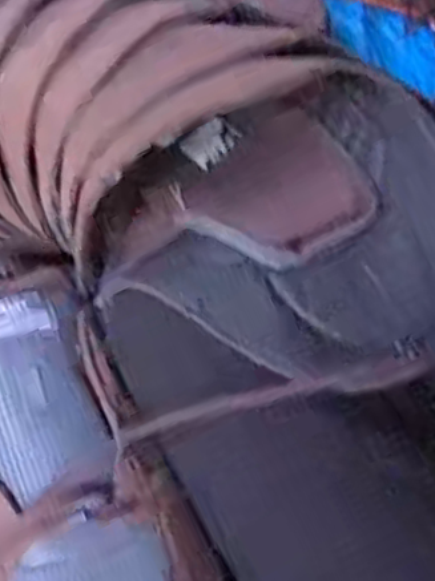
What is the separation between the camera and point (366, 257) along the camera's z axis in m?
0.427

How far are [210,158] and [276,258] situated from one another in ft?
0.264

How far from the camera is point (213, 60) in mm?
451

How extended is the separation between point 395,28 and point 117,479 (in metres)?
0.704

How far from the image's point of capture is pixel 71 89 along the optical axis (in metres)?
0.466

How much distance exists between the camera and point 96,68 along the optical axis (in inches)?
18.12

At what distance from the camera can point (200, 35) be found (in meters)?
0.451

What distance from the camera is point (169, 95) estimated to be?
0.455 metres

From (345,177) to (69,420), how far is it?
0.177 metres

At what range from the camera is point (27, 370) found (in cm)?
41.3

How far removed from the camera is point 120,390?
17.31 inches

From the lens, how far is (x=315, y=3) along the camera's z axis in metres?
0.827

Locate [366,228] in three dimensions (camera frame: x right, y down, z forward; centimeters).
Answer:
(7.1, -3.0, 42.8)

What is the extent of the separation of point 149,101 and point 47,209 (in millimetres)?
84

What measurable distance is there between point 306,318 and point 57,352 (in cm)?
11.8

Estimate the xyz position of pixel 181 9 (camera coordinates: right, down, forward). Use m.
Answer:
(-0.019, -0.147, 0.455)

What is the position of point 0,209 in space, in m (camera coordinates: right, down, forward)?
(-0.126, -0.047, 0.511)
